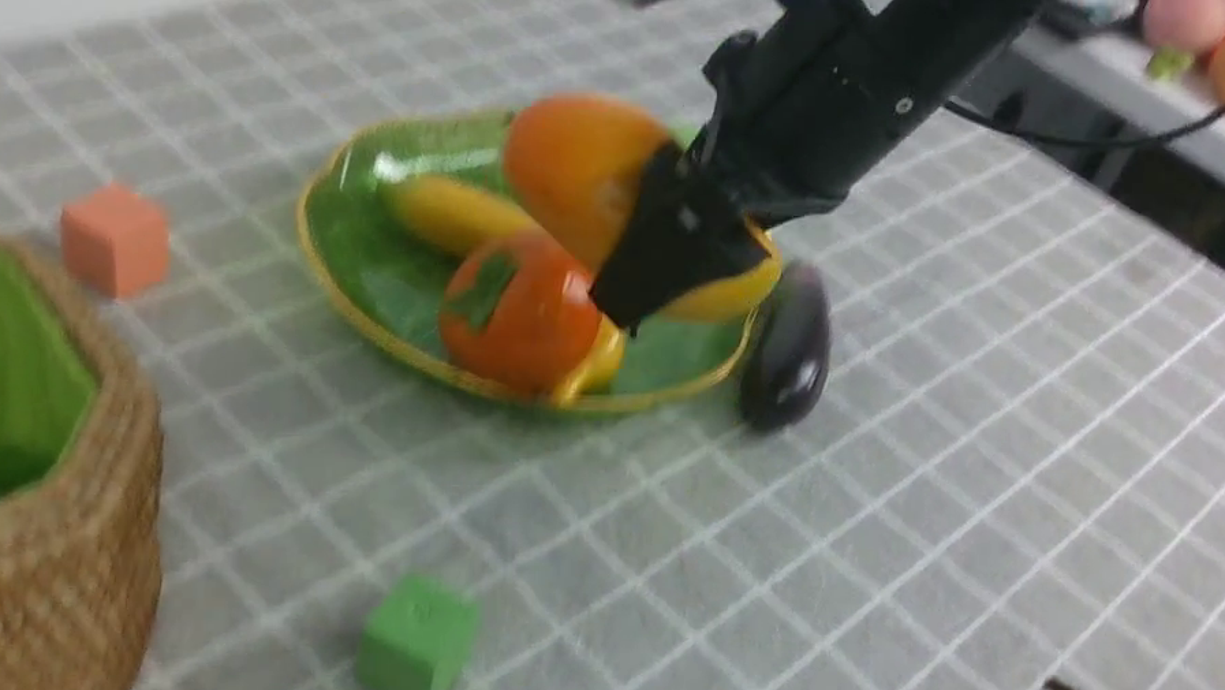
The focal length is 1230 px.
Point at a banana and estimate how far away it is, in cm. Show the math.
Location: (448, 212)
Opposite edges: (443, 252), (468, 183)
Size in the image = √((468 - 443)² + (252 - 183)²) = 73 px
Real size ≈ 4.3 cm
Depth = focal length × real size / size in the image = 1230 × 4.3 / 73 = 72.5 cm
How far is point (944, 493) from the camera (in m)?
0.707
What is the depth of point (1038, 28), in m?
1.236
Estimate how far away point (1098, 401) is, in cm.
81.5
